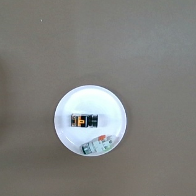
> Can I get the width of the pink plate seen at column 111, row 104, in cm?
18.4 centimetres
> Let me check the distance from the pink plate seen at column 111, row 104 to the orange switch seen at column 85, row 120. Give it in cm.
7.9 centimetres
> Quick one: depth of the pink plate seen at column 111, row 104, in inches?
24.2 inches
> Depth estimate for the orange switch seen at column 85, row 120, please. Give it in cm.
59.7 centimetres
